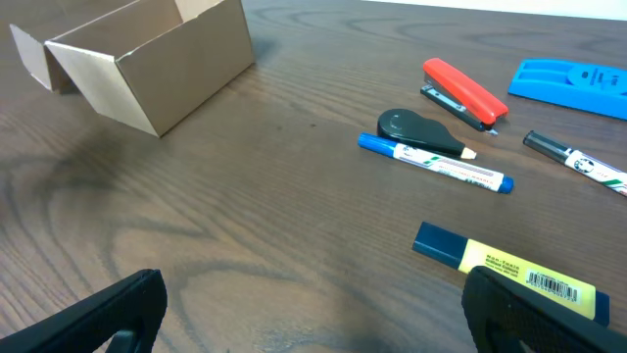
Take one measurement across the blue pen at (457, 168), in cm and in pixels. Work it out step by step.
Actual size: about 13.8 cm
Edges: (360, 137), (513, 187)
Apparent size = sqrt((513 - 360)^2 + (187 - 137)^2) = 161 px
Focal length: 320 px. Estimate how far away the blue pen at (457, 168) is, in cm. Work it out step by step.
Distance from the camera = focal length * actual size / apparent size = 320 * 13.8 / 161 = 27.4 cm
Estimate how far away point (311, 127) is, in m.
0.36
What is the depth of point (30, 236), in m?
0.30
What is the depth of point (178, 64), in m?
0.35
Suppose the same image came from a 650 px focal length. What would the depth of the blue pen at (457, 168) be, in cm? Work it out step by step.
Distance from the camera = focal length * actual size / apparent size = 650 * 13.8 / 161 = 55.7 cm
